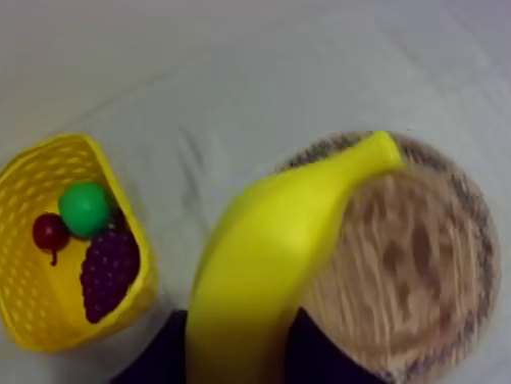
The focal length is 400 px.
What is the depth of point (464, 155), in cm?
47.5
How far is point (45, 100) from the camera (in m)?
0.511
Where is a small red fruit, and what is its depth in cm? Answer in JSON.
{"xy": [50, 232], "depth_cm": 45.9}
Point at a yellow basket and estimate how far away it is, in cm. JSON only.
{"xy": [7, 277], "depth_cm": 39.3}
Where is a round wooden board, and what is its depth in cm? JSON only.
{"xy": [419, 272], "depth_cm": 43.5}
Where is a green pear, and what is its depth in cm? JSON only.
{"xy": [86, 207], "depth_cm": 44.9}
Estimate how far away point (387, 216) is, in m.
0.465
